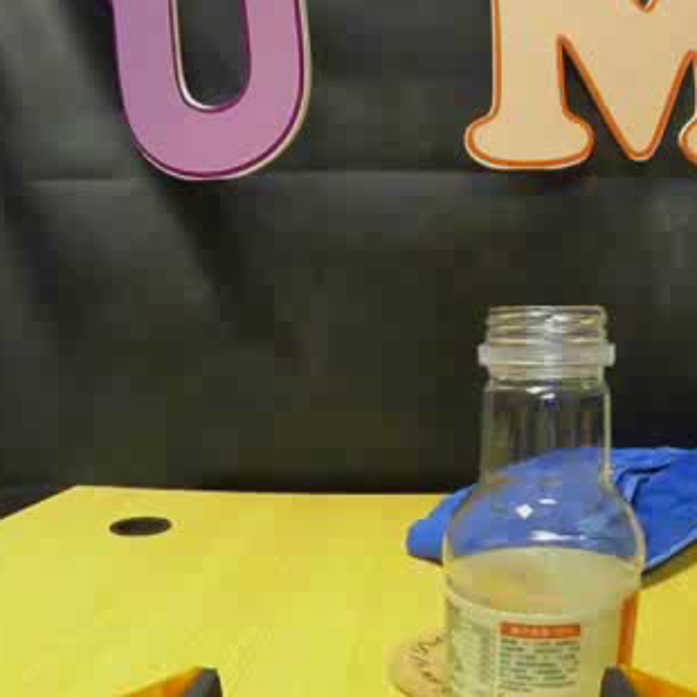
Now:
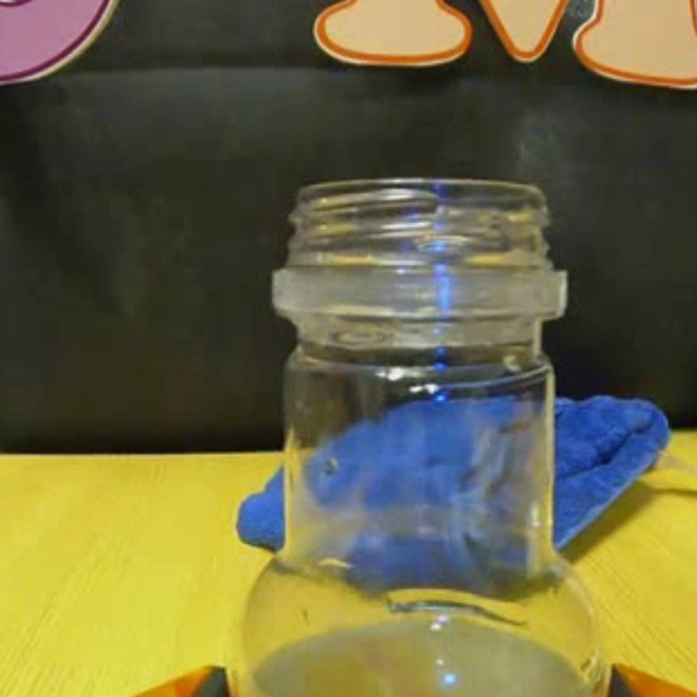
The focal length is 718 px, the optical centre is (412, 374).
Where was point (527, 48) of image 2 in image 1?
[640, 148]
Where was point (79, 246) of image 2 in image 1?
[274, 318]
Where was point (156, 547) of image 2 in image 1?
[337, 565]
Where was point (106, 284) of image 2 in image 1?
[297, 350]
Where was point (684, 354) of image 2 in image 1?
out of view
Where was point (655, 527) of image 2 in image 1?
out of view
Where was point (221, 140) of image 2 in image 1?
[392, 232]
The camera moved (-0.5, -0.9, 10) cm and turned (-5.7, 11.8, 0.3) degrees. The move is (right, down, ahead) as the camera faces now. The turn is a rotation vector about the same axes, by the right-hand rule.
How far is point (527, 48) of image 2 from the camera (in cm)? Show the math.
Same point in image 1: (640, 148)
Lens distortion: too large to triangulate
Estimated depth ~ 46.7 cm
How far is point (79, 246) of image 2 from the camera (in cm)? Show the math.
Same point in image 1: (274, 318)
Lens distortion: too large to triangulate
Estimated depth ~ 47.0 cm
